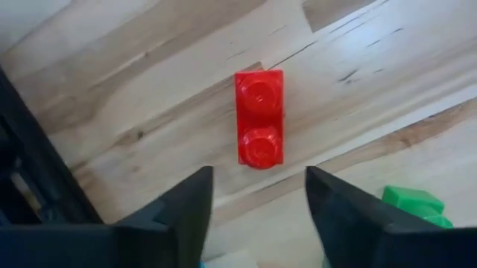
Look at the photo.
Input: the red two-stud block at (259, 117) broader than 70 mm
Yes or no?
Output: No.
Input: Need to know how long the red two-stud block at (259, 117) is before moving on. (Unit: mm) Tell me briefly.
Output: 57 mm end to end.
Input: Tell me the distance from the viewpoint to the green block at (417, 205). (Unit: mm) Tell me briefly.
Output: I'd say 163 mm.
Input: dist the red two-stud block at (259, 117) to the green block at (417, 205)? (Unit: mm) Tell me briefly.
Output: Roughly 126 mm in a straight line.
